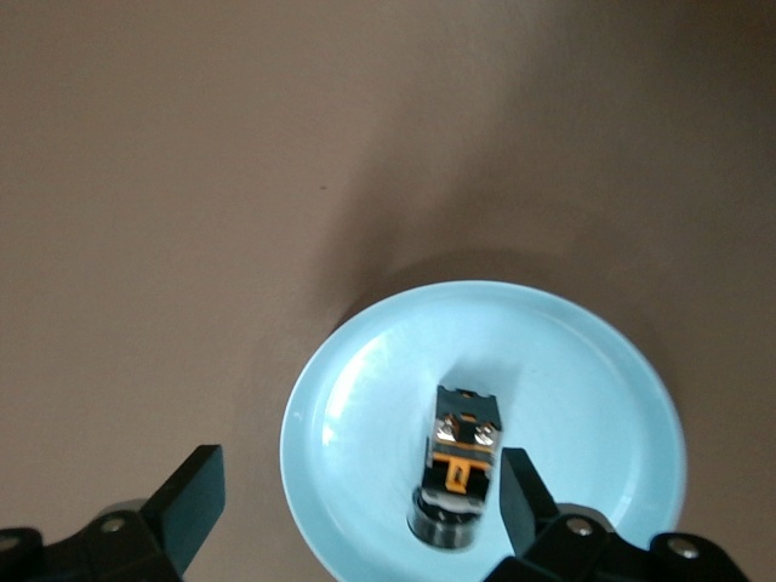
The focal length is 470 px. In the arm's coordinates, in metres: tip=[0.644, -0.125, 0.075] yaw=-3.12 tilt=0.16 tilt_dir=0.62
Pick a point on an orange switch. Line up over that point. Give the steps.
Orange switch: pixel (463, 464)
Where the gripper would land: (388, 398)
Gap right in the picture ≈ 0.037 m
Gap up in the picture ≈ -0.017 m
Picture right, in the arm's axes = (cos(yaw), sin(yaw)) = (cos(-3.12), sin(-3.12)) = (-1.000, -0.022)
Picture up, in the arm's axes = (-sin(yaw), cos(yaw)) = (0.022, -1.000)
Move = gap right · picture right + gap up · picture up = 0.037 · (-1.000, -0.022) + (-0.017) · (0.022, -1.000) = (-0.037, 0.016) m
Target = tip + move = (0.644, -0.125) + (-0.037, 0.016) = (0.607, -0.109) m
Length of the move = √((-0.037)² + 0.016²) = 0.040 m
Lined up before moving (within 0.02 m)? 0.040 ≥ 0.02, so no
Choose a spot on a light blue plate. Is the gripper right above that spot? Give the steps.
Light blue plate: pixel (365, 400)
Where the gripper would land: (388, 398)
Gap right in the picture ≈ -0.011 m
Gap up in the picture ≈ -0.001 m
Picture right, in the arm's axes = (cos(yaw), sin(yaw)) = (cos(-3.12), sin(-3.12)) = (-1.000, -0.022)
Picture up, in the arm's axes = (-sin(yaw), cos(yaw)) = (0.022, -1.000)
Move = gap right · picture right + gap up · picture up = -0.011 · (-1.000, -0.022) + (-0.001) · (0.022, -1.000) = (0.011, 0.001) m
Target = tip + move = (0.644, -0.125) + (0.011, 0.001) = (0.655, -0.124) m
Length of the move = √(0.011² + 0.001²) = 0.011 m
Lined up (within 0.02 m)? 0.011 < 0.02, so yes
